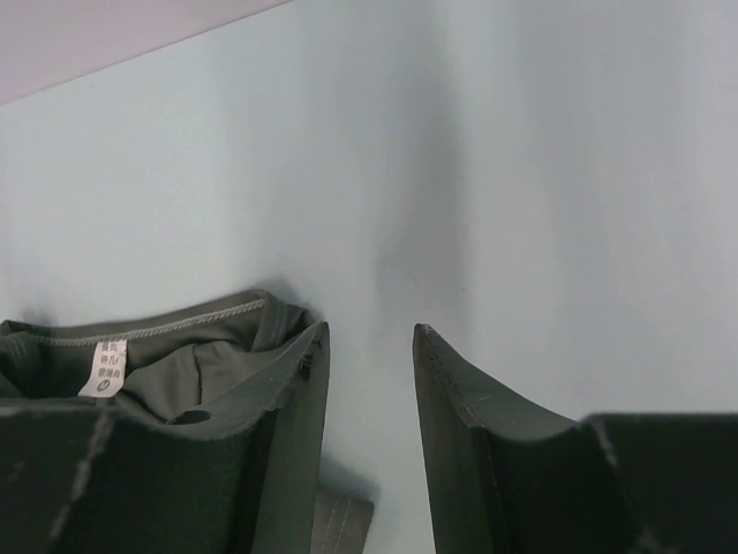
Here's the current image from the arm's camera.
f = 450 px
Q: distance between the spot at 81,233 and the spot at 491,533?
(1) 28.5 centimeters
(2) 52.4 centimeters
(1)
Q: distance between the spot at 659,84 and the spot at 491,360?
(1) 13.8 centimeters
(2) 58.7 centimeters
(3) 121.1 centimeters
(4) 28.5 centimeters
(1)
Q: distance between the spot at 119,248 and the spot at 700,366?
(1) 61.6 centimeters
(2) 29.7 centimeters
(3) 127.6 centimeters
(2)
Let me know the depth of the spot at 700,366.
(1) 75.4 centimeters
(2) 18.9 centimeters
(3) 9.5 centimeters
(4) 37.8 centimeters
(2)
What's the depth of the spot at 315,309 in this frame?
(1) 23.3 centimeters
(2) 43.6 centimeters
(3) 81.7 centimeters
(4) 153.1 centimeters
(1)
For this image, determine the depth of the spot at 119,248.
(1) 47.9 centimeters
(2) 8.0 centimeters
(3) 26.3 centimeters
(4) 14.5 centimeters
(3)
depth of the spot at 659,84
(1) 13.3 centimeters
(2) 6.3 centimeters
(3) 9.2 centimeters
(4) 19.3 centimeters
(4)
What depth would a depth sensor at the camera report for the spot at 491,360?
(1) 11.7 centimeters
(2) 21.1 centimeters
(2)
